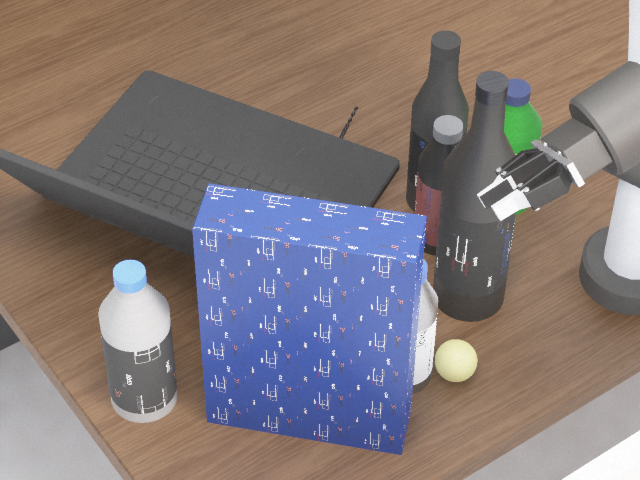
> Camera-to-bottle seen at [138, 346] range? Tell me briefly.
1.50 metres, roughly.
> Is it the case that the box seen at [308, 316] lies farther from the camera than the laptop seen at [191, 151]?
No.
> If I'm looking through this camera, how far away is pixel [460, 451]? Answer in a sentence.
The camera is 1.56 metres from pixel [460, 451].
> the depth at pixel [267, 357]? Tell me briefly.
About 1.49 metres.
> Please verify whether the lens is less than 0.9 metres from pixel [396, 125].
No.
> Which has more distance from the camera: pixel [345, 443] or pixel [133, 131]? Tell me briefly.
Pixel [133, 131], I'd say.
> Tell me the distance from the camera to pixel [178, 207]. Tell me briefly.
Close to 1.77 metres.
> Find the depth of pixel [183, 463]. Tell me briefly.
Maybe 1.55 metres.
